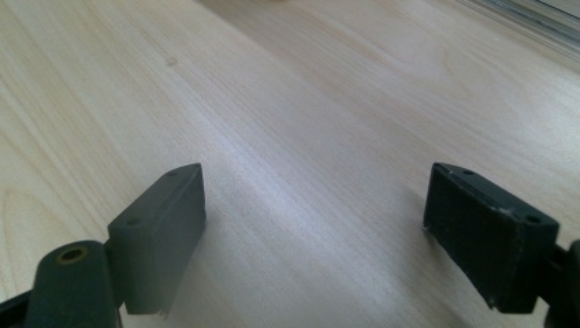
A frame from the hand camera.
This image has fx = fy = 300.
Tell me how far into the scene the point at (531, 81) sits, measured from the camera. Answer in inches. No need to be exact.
It's 5 in away.
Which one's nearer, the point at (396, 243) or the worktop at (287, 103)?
That would be the point at (396, 243).
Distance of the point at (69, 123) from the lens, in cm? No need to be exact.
12 cm or so.
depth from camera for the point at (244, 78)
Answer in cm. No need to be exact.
13 cm from the camera.
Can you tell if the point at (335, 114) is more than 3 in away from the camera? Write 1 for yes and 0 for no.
1
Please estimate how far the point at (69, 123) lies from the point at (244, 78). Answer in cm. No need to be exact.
My estimate is 7 cm.
